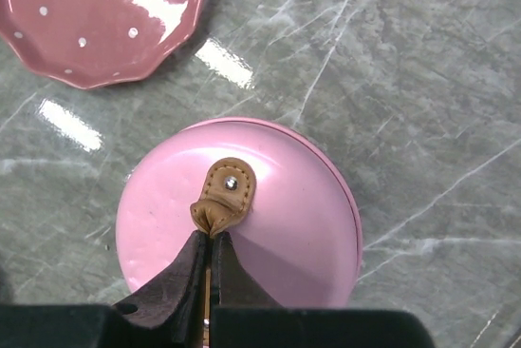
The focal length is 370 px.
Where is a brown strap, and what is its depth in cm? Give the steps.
Pixel: (222, 205)
Edge pixels: (203, 187), (248, 209)
Size in pixels = √((248 − 203)² + (209 − 187)²) = 50 px
True size ≈ 2.0 cm
Distance from the camera = focal length × true size / size in pixels = 370 × 2.0 / 50 = 14.8 cm
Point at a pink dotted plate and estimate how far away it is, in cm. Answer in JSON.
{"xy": [87, 27], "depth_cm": 30.3}
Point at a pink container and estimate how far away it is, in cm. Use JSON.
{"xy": [298, 241], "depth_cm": 14.2}
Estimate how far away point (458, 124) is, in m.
0.289
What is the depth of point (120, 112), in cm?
32.4
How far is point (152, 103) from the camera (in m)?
0.318
